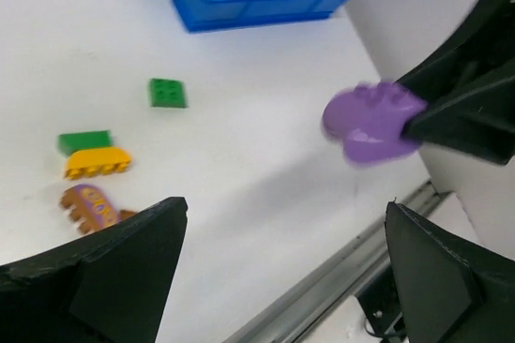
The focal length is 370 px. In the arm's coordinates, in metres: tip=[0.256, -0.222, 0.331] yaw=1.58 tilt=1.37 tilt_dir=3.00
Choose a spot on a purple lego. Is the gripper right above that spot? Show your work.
Purple lego: at (366, 117)
Spot straight below the gripper: (113, 286)
Error right in the picture ≈ 0.059 m
Error up in the picture ≈ 0.068 m
Picture right, in the arm's axes = (cos(yaw), sin(yaw)) = (cos(1.58), sin(1.58)) = (-0.009, 1.000)
Picture up, in the arm's axes = (-sin(yaw), cos(yaw)) = (-1.000, -0.009)
Move = error right · picture right + error up · picture up = 0.059 · (-0.009, 1.000) + 0.068 · (-1.000, -0.009) = (-0.069, 0.058) m
New position = tip + move = (0.256, -0.222) + (-0.069, 0.058) = (0.187, -0.164) m
Length of the move = √((-0.069)² + 0.058²) = 0.090 m
Lined up (within 0.02 m)? 0.090 ≥ 0.02, so no
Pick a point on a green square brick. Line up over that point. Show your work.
Green square brick: at (168, 94)
Spot straight below the gripper: (113, 286)
Error right in the picture ≈ 0.012 m
Error up in the picture ≈ 0.235 m
Picture right, in the arm's axes = (cos(yaw), sin(yaw)) = (cos(1.58), sin(1.58)) = (-0.009, 1.000)
Picture up, in the arm's axes = (-sin(yaw), cos(yaw)) = (-1.000, -0.009)
Move = error right · picture right + error up · picture up = 0.012 · (-0.009, 1.000) + 0.235 · (-1.000, -0.009) = (-0.235, 0.010) m
New position = tip + move = (0.256, -0.222) + (-0.235, 0.010) = (0.021, -0.212) m
Length of the move = √((-0.235)² + 0.010²) = 0.235 m
Lined up before the move (within 0.02 m)? 0.235 ≥ 0.02, so no
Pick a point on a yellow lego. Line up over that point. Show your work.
Yellow lego: at (95, 161)
Spot straight below the gripper: (113, 286)
Error right in the picture ≈ -0.049 m
Error up in the picture ≈ 0.118 m
Picture right, in the arm's axes = (cos(yaw), sin(yaw)) = (cos(1.58), sin(1.58)) = (-0.009, 1.000)
Picture up, in the arm's axes = (-sin(yaw), cos(yaw)) = (-1.000, -0.009)
Move = error right · picture right + error up · picture up = -0.049 · (-0.009, 1.000) + 0.118 · (-1.000, -0.009) = (-0.118, -0.050) m
New position = tip + move = (0.256, -0.222) + (-0.118, -0.050) = (0.138, -0.272) m
Length of the move = √((-0.118)² + (-0.050)²) = 0.128 m
Lined up before the move (within 0.02 m)? 0.128 ≥ 0.02, so no
